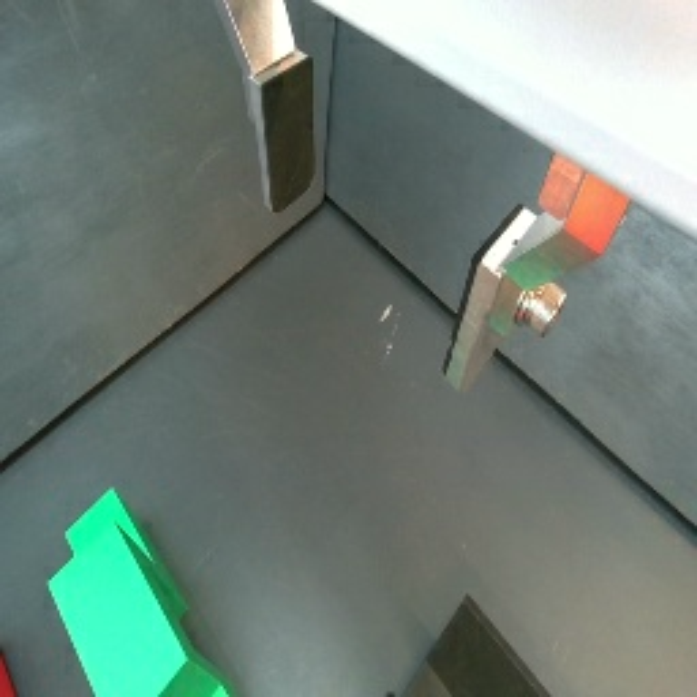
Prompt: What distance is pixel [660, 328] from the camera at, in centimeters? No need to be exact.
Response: 27

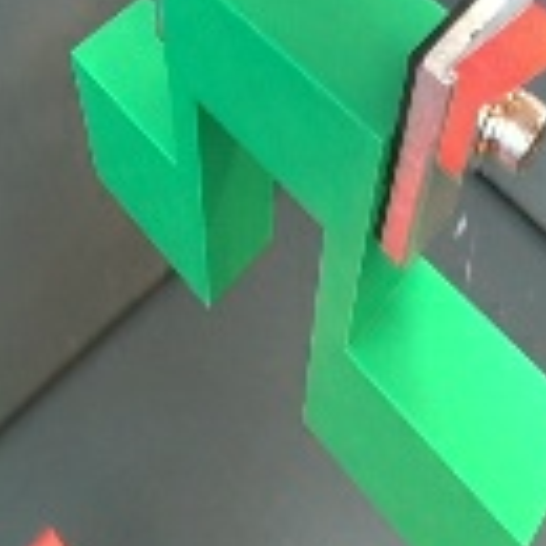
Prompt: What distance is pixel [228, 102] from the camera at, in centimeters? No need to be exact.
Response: 16

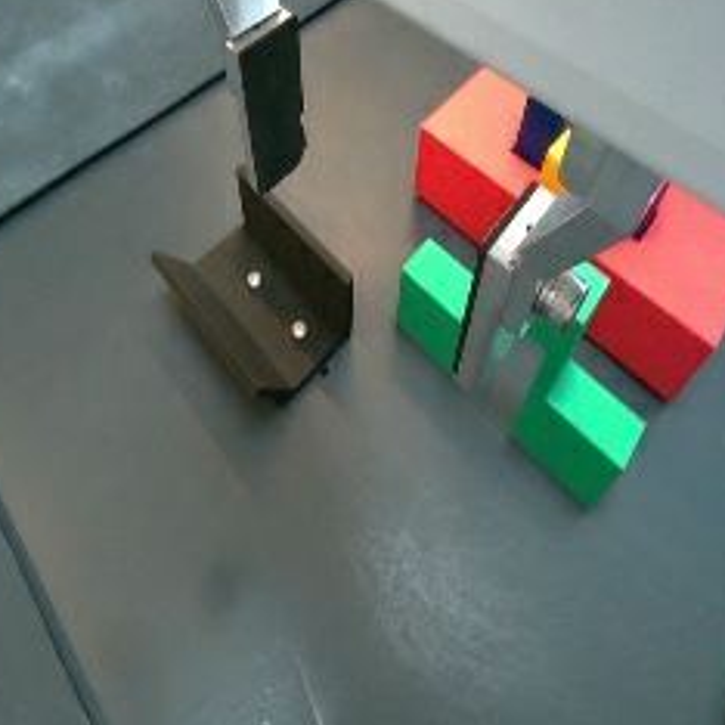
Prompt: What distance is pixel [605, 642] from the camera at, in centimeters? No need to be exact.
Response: 28

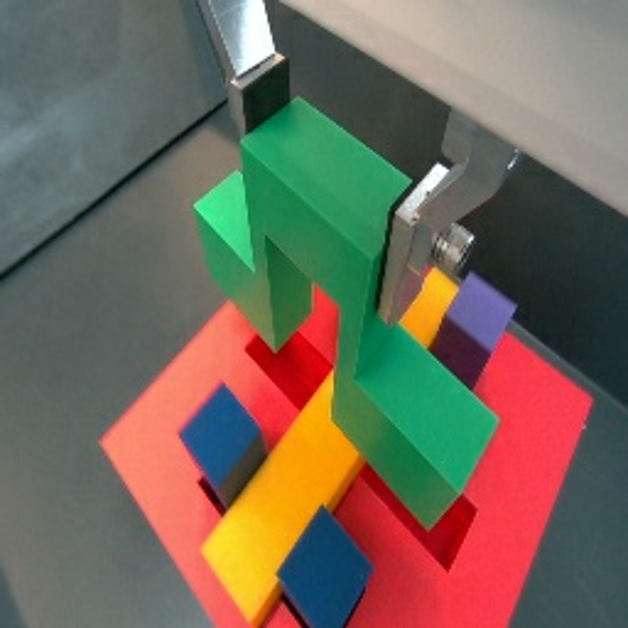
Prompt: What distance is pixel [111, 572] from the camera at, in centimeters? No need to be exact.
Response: 26

